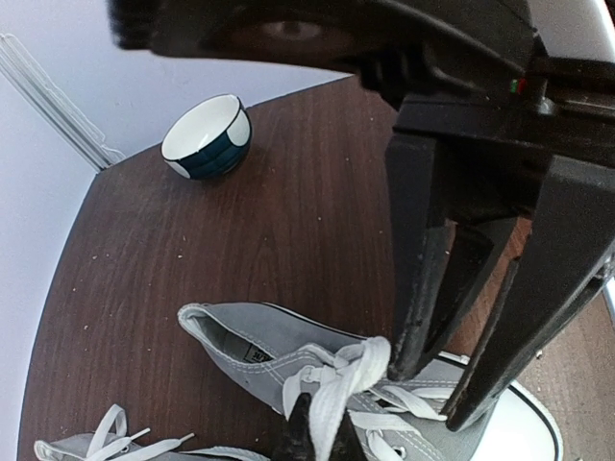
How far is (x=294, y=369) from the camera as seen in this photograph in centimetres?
16.8

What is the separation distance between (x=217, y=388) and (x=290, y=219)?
6.64 inches

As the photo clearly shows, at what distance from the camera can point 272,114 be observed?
0.421 metres

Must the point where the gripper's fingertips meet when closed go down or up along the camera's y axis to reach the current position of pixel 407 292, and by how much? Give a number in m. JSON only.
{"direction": "up", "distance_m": 0.038}

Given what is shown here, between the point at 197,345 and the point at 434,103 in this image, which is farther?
the point at 197,345

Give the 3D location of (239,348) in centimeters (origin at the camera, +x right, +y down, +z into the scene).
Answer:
(-5.1, 7.2, 20.3)

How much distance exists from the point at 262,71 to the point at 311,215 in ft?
1.015

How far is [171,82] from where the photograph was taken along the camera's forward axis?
47.7 centimetres

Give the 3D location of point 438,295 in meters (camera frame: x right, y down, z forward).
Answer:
(0.045, 0.020, 0.112)

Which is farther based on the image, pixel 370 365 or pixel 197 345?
pixel 197 345

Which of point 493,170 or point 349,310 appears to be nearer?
point 493,170

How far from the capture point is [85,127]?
0.523 m

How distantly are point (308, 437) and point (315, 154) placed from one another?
31.2 centimetres

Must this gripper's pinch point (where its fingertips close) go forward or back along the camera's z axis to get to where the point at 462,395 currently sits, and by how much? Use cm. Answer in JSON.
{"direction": "back", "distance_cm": 1.9}

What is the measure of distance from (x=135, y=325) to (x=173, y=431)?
5.04 inches

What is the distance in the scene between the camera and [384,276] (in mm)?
248

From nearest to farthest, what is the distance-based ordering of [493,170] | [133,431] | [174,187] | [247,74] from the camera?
[493,170], [133,431], [174,187], [247,74]

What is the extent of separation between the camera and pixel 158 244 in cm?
35.9

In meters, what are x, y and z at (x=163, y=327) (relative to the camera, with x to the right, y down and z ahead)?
(-0.152, 0.088, 0.292)

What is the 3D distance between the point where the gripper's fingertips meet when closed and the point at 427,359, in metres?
0.042

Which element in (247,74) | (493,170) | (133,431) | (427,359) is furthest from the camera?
(247,74)

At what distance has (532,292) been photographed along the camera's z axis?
58 mm

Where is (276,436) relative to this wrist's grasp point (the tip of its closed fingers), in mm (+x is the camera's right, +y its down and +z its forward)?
(-30, 91, 114)

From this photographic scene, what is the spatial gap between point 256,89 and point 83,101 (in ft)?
1.174

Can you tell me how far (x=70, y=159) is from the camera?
0.517 metres

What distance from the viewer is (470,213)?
0.095 meters

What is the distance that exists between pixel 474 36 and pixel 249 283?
276 mm
